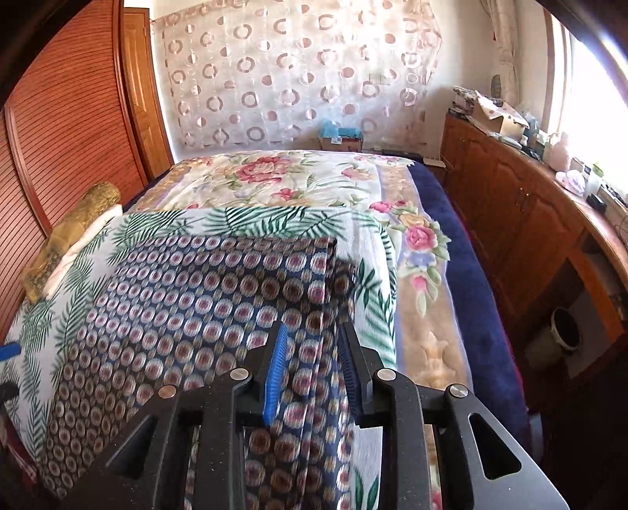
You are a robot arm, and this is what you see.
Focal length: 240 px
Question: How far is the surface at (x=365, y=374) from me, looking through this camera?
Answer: 7.9 centimeters

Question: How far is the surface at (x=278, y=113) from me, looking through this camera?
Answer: 158.9 centimeters

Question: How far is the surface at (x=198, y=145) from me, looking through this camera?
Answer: 179.4 centimeters

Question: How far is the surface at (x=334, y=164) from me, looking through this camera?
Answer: 110.3 centimeters

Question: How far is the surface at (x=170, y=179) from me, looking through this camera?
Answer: 104.4 centimeters

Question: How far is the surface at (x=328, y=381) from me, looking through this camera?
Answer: 15.4 centimeters

